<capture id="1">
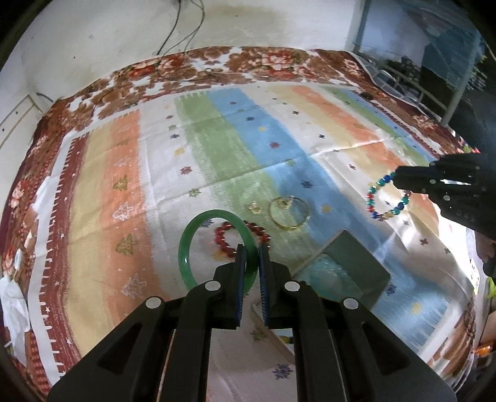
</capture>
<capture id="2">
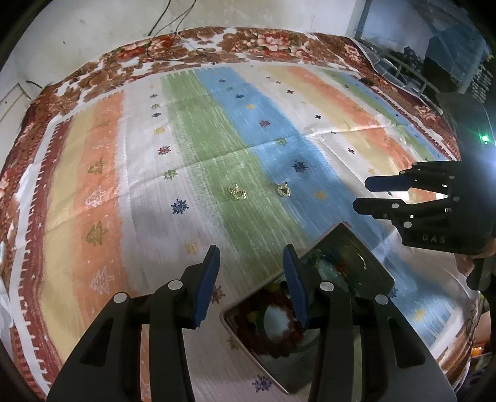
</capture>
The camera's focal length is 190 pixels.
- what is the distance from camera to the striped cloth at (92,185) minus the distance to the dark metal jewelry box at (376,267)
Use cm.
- 8.6 cm
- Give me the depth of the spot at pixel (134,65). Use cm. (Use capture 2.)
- 48.9 cm
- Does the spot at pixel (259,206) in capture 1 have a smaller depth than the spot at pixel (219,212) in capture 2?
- no
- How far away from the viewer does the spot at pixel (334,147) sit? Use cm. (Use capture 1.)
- 42.2 cm
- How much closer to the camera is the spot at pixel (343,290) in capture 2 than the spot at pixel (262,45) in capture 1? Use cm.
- 73.4 cm
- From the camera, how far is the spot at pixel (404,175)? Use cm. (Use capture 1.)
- 15.1 cm
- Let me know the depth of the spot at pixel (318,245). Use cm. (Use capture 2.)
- 16.1 cm
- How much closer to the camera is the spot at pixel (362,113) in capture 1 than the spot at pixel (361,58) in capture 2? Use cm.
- 18.5 cm
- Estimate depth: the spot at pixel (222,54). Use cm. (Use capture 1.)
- 71.9 cm
